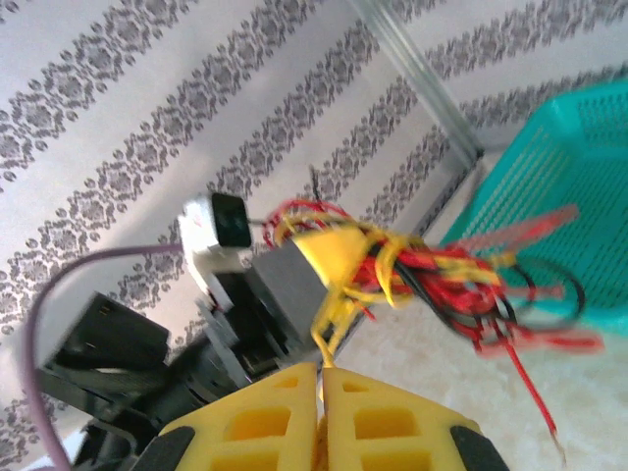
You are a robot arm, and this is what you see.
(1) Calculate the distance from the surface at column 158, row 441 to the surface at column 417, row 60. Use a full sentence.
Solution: The vector from the surface at column 158, row 441 to the surface at column 417, row 60 has a length of 83.5 centimeters.
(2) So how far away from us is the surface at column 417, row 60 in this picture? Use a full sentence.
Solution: Relative to the camera, the surface at column 417, row 60 sits at a depth of 76.3 centimeters.
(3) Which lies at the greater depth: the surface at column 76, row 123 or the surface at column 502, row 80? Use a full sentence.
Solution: Between the surface at column 502, row 80 and the surface at column 76, row 123, the one that lies farther from the camera is the surface at column 502, row 80.
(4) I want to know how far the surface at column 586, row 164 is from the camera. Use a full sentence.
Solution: The range from the camera to the surface at column 586, row 164 is 59.4 centimeters.
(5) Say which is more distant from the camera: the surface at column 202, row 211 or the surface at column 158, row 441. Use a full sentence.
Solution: In this photo, of the surface at column 202, row 211 and the surface at column 158, row 441, the more distant one is the surface at column 202, row 211.
